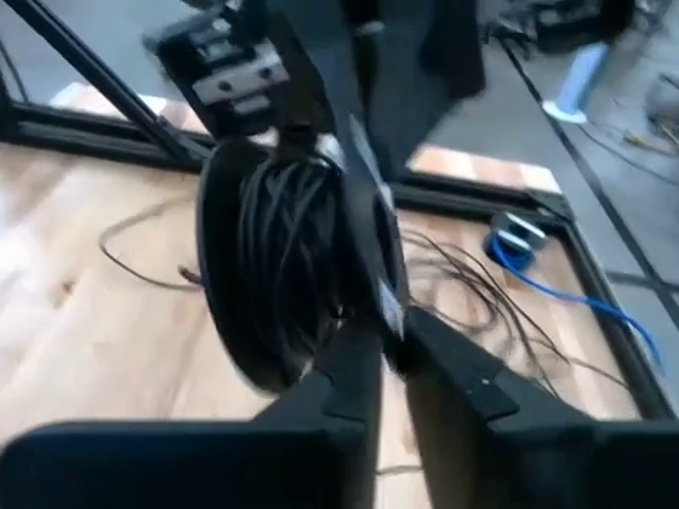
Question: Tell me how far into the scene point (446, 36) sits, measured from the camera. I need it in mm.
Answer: Approx. 163 millimetres

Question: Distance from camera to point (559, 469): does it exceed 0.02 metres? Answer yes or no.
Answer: Yes

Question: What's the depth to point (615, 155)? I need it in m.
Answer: Approx. 2.719 metres

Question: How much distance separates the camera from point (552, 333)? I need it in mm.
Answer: Approx. 476 millimetres

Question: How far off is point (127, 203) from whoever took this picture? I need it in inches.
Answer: Approx. 20.7 inches

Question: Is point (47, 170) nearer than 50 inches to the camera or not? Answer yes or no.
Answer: Yes

